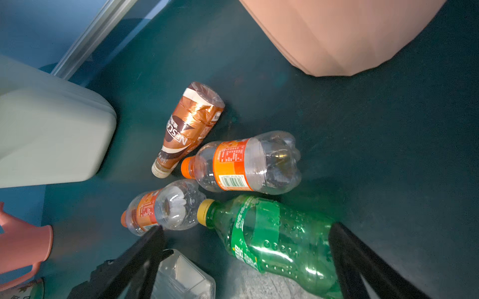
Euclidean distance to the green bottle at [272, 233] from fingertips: 2.8 inches
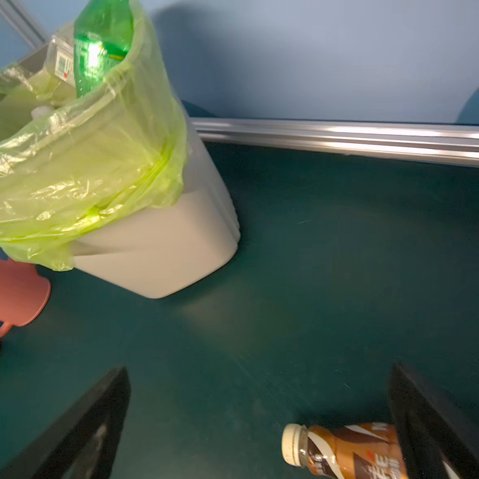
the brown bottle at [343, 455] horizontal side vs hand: Right
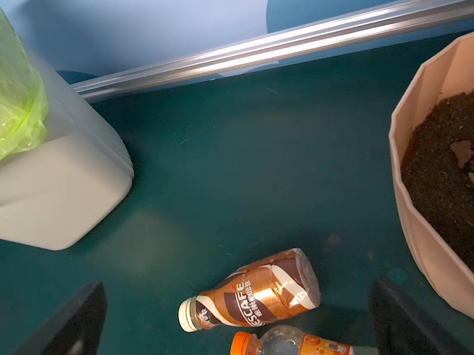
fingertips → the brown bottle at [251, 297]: 8.4 inches
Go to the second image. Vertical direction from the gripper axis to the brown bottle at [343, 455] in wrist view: Down
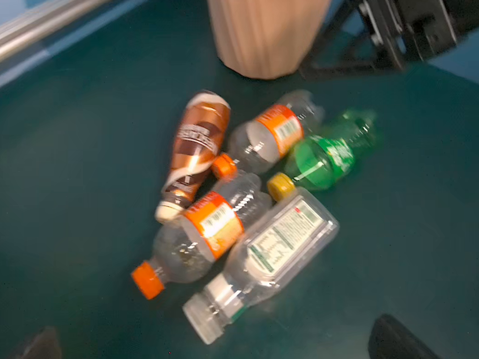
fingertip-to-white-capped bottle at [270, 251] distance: 7.9 inches
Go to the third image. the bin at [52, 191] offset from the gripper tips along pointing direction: 10.0 inches
